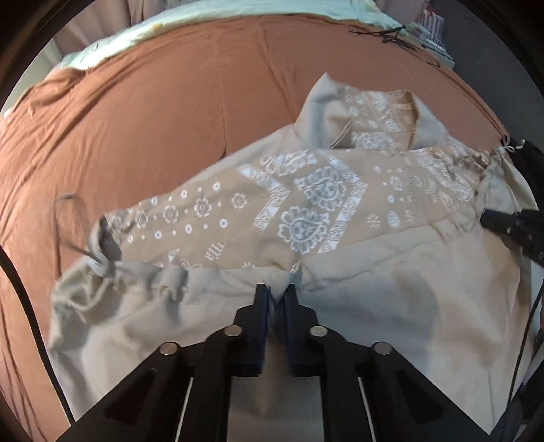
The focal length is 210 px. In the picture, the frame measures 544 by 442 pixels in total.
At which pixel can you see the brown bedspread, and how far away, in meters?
[153,119], 0.185 meters

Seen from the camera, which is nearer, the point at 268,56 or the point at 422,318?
the point at 422,318

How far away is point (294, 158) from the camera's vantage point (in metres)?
0.133

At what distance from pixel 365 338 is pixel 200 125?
0.228 m

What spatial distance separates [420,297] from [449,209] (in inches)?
3.55

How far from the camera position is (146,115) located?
18.8 cm

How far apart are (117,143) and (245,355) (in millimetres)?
253

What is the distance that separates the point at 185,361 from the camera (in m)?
0.064

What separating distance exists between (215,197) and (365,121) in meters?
0.167

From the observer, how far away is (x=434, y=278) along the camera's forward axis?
0.118m

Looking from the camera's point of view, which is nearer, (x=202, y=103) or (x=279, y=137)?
(x=279, y=137)

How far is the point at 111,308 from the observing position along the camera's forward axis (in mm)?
115

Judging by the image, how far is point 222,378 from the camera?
53mm

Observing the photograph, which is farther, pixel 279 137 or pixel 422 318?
pixel 279 137

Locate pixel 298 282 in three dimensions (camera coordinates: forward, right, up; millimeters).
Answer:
(120, 15, -28)

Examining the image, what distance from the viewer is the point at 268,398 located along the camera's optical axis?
93 mm

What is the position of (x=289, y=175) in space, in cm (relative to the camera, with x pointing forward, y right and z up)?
(13.2, 1.0, 3.9)

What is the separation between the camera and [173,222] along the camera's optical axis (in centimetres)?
13.7
